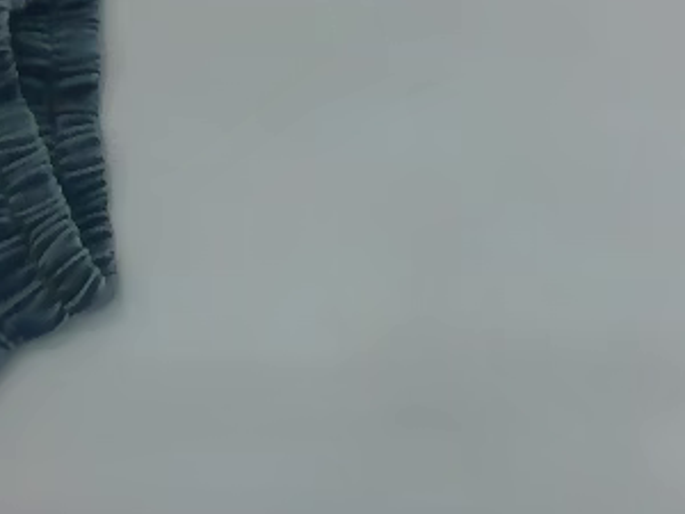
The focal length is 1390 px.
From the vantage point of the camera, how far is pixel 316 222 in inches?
20.40

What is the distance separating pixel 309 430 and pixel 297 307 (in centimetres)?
4.9

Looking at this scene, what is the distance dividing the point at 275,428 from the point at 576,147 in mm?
167

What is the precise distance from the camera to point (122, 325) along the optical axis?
49.1 cm

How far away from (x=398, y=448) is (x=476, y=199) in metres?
0.109

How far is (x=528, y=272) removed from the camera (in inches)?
20.01

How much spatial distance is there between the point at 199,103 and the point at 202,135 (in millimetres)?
16

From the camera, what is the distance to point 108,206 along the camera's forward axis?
0.516 metres

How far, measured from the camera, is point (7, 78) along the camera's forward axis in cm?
53.3

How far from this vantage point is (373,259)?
1.672ft

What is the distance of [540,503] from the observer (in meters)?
0.458

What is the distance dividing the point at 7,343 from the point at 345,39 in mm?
192

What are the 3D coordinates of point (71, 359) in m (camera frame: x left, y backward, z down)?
(0.095, -0.482, 0.036)

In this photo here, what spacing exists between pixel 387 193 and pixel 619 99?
0.104 meters

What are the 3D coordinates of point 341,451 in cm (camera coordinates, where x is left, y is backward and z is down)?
(0.0, -46.5, 6.6)

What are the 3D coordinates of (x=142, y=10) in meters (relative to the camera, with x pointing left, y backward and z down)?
(0.083, -0.579, -0.102)

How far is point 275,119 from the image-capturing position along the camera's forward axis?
54.6cm

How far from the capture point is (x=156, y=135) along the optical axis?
21.26 inches
